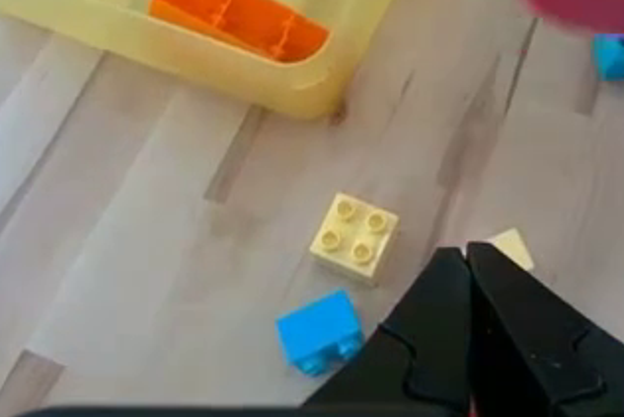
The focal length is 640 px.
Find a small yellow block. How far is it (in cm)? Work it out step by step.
Pixel: (358, 224)
Edges: (340, 271), (366, 205)
Span in the image = √((366 - 340)² + (271 - 205)²) = 71 px
True span ≈ 3.3 cm
Distance = focal length · true span / span in the image = 640 · 3.3 / 71 = 29.7 cm
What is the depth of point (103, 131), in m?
0.343
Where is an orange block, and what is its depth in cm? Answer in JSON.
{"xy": [206, 2], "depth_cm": 31.2}
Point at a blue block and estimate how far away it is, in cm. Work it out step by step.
Pixel: (318, 331)
Edges: (285, 353), (357, 319)
Span in the image = √((357 - 285)² + (353 - 319)²) = 80 px
True span ≈ 3.2 cm
Distance = focal length · true span / span in the image = 640 · 3.2 / 80 = 25.6 cm
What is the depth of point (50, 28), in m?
0.369
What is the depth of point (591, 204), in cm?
31.9
